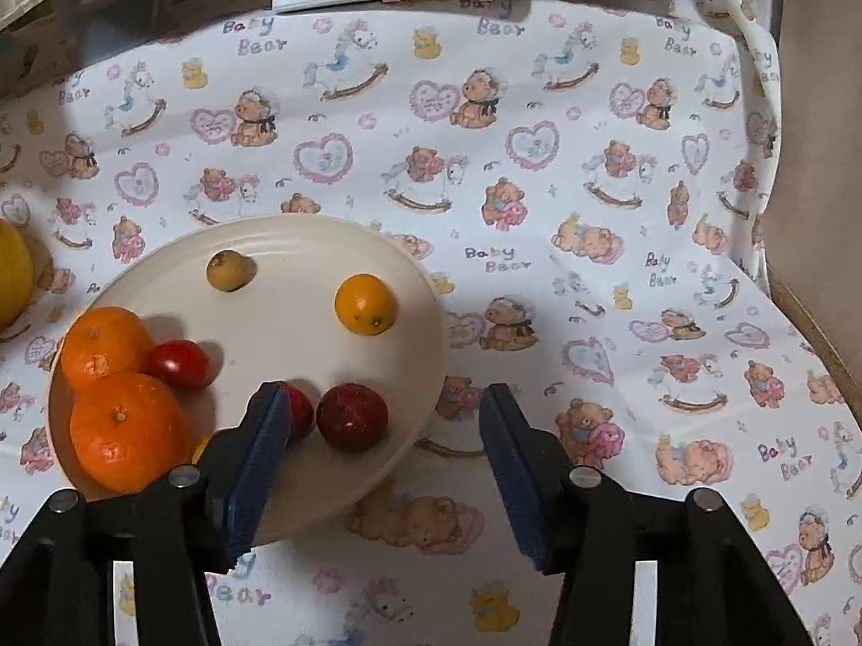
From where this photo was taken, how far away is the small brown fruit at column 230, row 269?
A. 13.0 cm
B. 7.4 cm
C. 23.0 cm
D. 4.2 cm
C.
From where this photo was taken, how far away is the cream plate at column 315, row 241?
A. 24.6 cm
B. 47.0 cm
A.
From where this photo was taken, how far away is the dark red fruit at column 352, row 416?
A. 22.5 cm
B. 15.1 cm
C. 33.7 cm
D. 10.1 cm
B.
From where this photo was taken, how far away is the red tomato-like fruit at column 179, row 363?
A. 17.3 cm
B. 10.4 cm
A.
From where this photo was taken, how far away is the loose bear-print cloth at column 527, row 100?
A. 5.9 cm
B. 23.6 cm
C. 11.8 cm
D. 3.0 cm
B.
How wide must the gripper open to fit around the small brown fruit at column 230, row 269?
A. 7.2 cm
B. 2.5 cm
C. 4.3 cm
B.
